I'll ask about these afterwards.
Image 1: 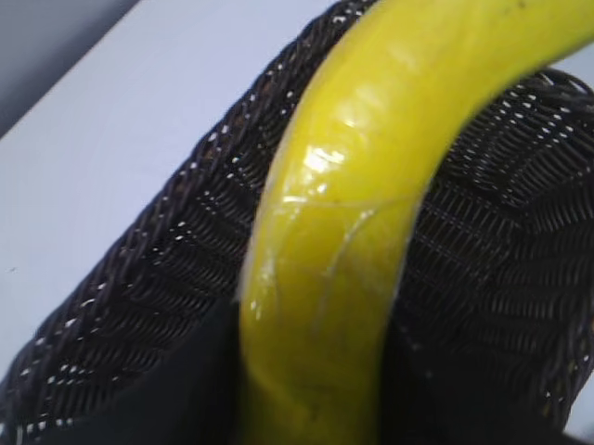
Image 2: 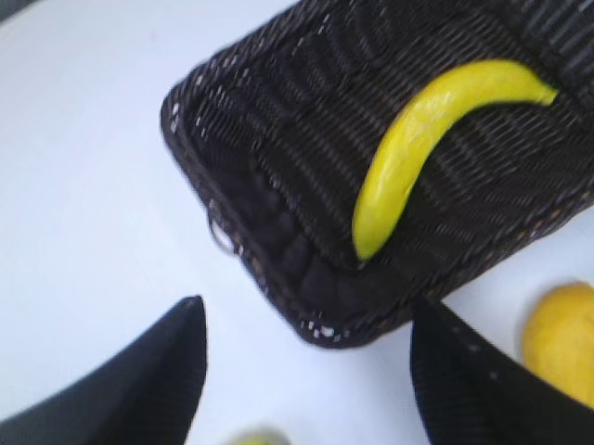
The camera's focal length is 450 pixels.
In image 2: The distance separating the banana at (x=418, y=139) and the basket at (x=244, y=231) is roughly 12.8 cm.
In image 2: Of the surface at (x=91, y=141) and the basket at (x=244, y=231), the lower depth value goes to the basket at (x=244, y=231).
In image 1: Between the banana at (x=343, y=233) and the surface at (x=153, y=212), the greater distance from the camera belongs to the surface at (x=153, y=212).
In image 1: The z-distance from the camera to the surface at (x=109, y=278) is 23.7 cm.
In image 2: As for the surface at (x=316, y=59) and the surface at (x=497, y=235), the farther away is the surface at (x=316, y=59).
